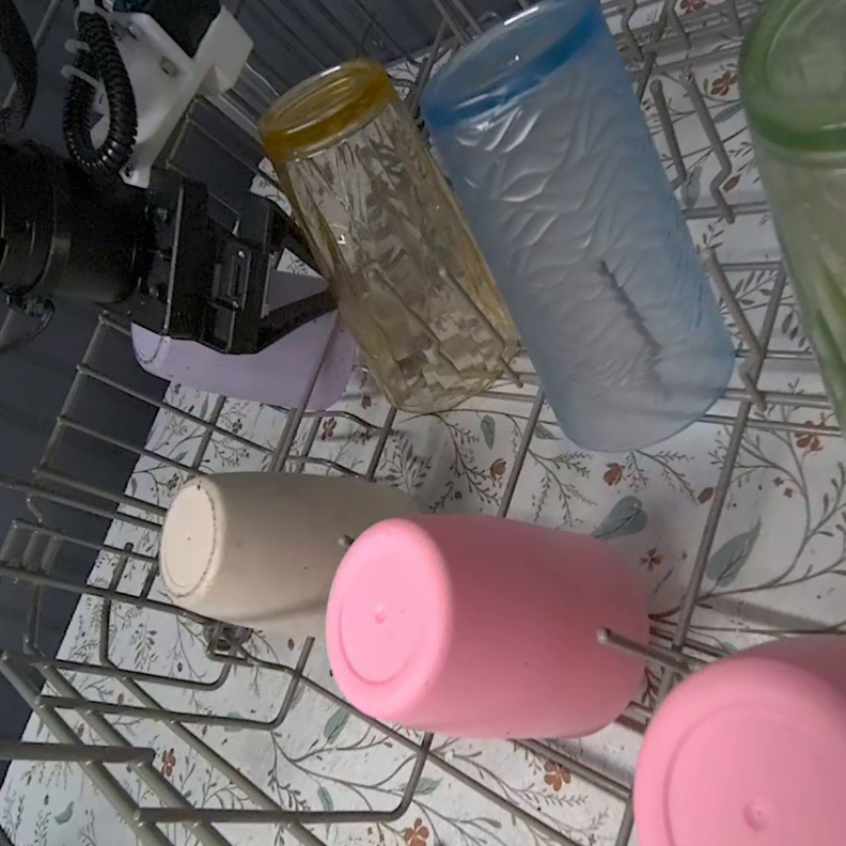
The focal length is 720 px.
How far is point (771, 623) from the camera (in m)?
0.291
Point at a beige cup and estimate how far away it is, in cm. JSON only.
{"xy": [254, 539], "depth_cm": 27.9}
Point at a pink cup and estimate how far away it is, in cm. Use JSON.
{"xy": [475, 607], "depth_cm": 20.7}
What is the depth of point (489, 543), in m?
0.226
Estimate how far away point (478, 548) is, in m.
0.219
